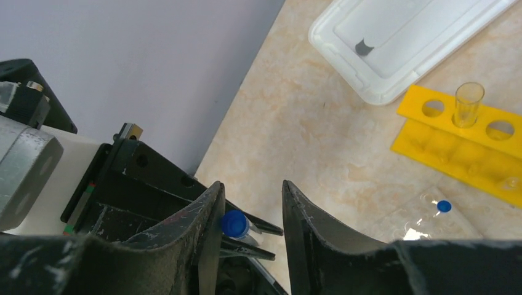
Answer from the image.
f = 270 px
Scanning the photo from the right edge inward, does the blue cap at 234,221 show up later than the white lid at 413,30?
yes

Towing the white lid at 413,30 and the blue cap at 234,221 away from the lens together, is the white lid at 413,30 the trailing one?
no

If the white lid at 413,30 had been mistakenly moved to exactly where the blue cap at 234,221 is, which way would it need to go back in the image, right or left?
right

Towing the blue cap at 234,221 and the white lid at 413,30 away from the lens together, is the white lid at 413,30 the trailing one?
no

